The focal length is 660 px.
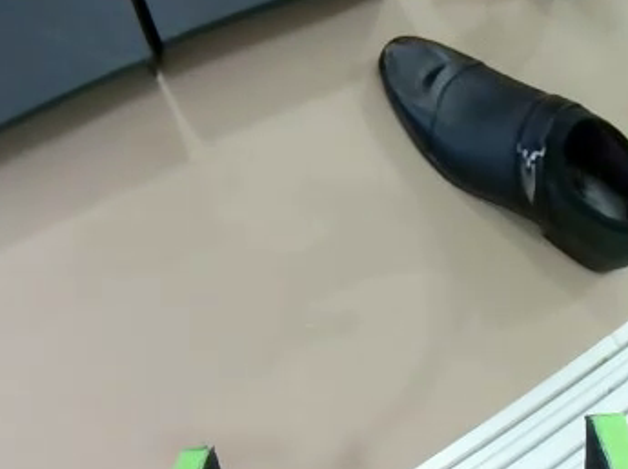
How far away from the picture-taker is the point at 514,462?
615 mm

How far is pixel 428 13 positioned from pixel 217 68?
0.656 feet

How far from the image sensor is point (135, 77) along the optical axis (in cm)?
54.2

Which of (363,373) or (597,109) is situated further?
(597,109)

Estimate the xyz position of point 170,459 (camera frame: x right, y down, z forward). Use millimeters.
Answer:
(-108, 162, 458)

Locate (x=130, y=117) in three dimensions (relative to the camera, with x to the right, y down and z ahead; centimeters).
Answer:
(-15.3, -9.7, 53.1)

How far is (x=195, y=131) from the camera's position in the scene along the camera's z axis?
53.2 centimetres

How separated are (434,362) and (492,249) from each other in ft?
0.346

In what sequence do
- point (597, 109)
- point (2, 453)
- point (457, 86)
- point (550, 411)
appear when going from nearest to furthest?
point (2, 453) < point (457, 86) < point (597, 109) < point (550, 411)

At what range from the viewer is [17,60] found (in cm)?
45.9

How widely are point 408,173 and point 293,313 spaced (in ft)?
0.488

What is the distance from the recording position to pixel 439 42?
1.890 ft

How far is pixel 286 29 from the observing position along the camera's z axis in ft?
1.857

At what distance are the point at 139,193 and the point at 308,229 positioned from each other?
13.7 cm

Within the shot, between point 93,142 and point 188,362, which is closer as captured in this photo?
point 188,362

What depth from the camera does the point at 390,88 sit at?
0.542m

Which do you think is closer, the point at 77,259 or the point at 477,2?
the point at 77,259

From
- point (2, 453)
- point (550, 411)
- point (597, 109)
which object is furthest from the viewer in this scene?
point (550, 411)

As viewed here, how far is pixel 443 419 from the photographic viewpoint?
48.2 centimetres

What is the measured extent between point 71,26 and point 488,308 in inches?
15.48

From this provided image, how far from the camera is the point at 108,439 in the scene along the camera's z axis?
459 mm

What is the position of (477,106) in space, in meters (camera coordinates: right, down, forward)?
(0.126, -0.101, 0.500)

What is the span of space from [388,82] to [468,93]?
0.070 meters
